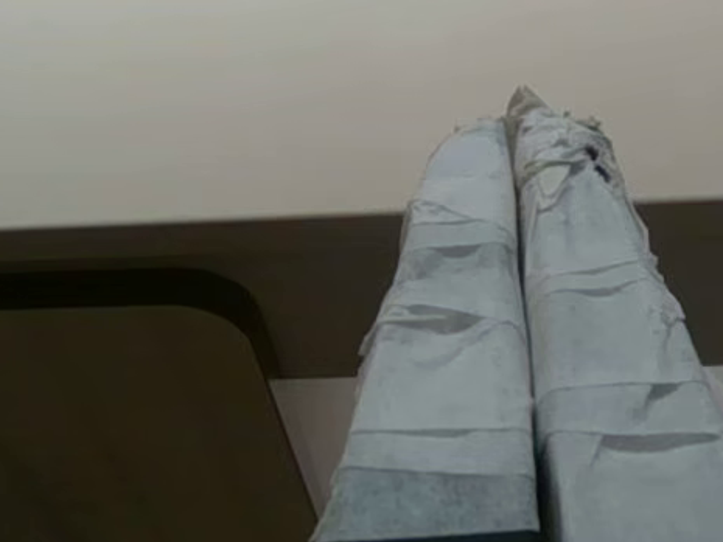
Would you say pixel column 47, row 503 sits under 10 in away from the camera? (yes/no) No.
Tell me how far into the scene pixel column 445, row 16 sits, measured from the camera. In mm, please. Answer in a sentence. Measured from the camera, pixel column 445, row 16 is 336 mm away.
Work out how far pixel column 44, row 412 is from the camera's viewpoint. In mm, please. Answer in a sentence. The camera is separated from pixel column 44, row 412 by 376 mm.
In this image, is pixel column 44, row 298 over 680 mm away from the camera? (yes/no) No.
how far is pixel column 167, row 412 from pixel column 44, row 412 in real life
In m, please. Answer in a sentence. Going straight from pixel column 44, row 412 to pixel column 167, row 412 covers 0.046 m.
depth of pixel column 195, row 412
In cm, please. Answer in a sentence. Seen from the camera, pixel column 195, row 412 lies at a depth of 36.9 cm.
